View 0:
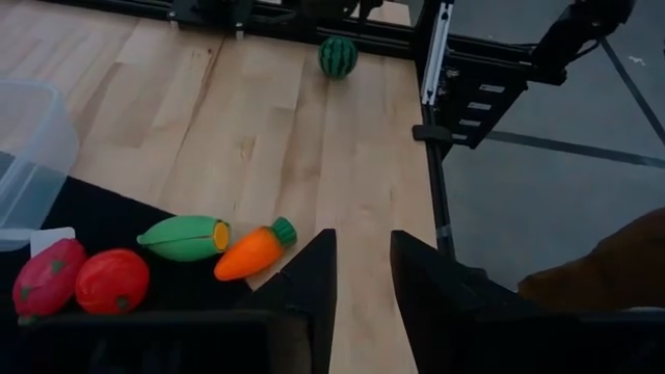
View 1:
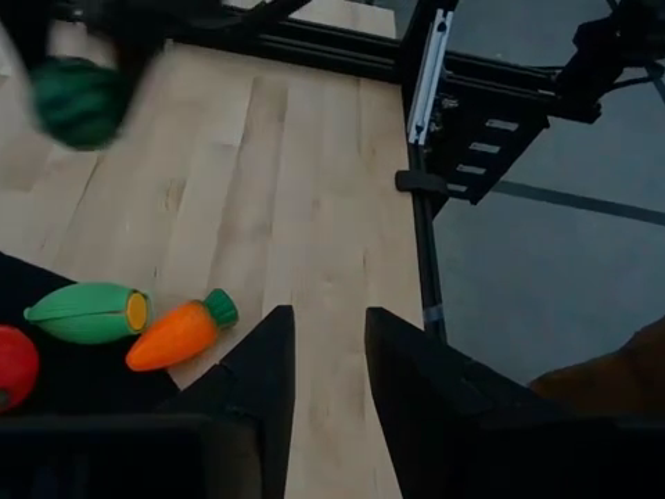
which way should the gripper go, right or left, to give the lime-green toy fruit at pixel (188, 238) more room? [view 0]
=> right
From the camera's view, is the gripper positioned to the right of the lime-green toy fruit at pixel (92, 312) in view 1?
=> Yes
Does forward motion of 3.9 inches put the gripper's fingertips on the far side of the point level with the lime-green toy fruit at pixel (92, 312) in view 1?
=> No
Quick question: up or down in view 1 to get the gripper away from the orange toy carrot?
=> up
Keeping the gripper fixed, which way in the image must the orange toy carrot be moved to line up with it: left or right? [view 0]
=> right
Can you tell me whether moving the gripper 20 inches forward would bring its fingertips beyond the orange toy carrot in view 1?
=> Yes
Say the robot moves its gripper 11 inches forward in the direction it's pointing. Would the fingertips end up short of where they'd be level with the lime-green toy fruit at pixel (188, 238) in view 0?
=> No
